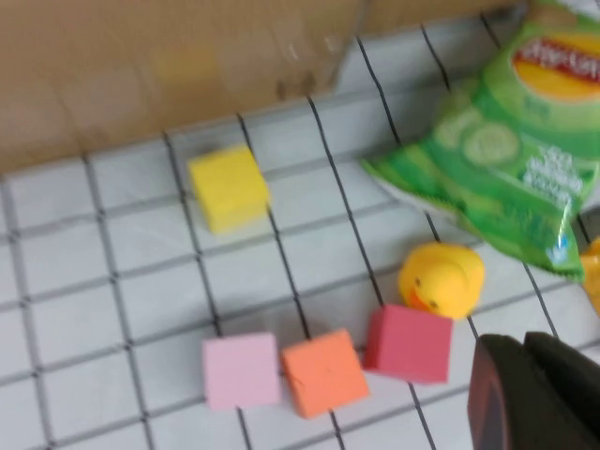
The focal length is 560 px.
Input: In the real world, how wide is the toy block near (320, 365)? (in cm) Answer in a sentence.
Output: Measured across, the toy block near (320, 365) comes to 4.0 centimeters.
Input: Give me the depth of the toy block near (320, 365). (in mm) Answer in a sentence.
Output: The distance from the camera to the toy block near (320, 365) is 302 millimeters.
